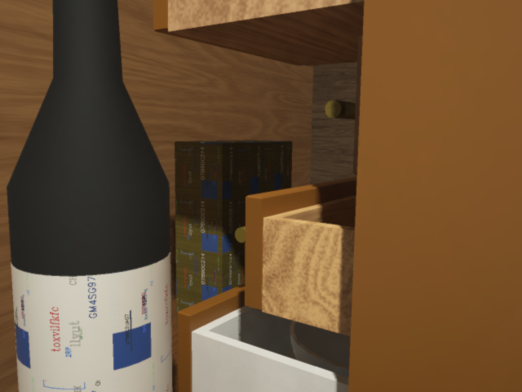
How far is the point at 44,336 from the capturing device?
0.684 feet

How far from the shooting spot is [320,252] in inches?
10.40

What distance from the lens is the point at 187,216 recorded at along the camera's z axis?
1.599 feet

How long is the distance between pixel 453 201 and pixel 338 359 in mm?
236

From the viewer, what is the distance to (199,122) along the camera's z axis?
0.71 metres

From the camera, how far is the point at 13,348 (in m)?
0.42

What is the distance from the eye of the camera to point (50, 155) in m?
0.20

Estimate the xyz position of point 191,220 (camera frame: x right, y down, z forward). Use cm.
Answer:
(-7.2, 2.5, 48.5)

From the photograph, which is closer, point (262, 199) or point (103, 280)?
point (103, 280)

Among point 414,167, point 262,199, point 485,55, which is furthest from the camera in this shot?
point 262,199

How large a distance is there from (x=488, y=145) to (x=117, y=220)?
0.521 ft

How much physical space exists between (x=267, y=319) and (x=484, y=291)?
0.23 metres

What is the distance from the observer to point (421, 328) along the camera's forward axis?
212 millimetres

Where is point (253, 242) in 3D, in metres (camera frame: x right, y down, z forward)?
(-0.005, 0.028, 0.288)

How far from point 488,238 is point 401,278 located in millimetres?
42

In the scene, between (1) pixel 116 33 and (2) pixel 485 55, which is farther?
(1) pixel 116 33

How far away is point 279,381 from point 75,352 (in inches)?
5.22

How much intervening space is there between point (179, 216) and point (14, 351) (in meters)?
0.20

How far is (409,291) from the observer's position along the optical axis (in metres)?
0.21

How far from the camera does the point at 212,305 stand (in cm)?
34.8

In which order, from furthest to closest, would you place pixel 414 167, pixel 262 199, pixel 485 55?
pixel 262 199, pixel 414 167, pixel 485 55

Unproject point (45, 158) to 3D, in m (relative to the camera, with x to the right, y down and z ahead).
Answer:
(-0.094, -0.016, 0.204)

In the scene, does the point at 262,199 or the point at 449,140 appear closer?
the point at 449,140
